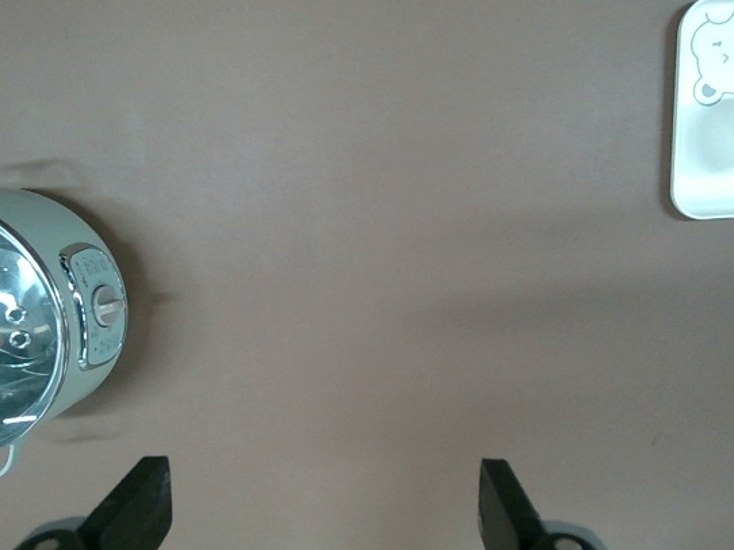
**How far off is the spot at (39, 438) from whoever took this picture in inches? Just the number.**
23.9

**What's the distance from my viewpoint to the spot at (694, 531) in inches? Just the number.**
24.6

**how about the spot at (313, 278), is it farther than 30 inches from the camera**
no

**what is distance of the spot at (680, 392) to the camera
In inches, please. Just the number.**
23.6

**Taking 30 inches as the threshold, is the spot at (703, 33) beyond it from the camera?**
no

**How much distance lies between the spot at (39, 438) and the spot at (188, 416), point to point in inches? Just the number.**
7.2

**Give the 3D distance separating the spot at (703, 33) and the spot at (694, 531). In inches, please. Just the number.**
22.1

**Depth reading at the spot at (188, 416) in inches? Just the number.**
23.8

